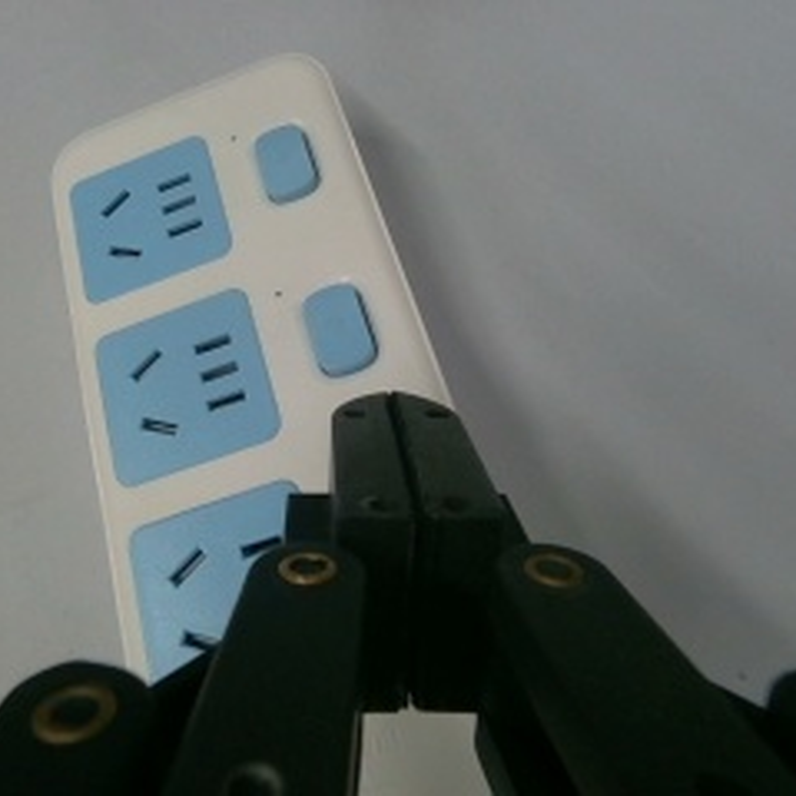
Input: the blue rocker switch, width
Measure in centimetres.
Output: 1.2 centimeters.
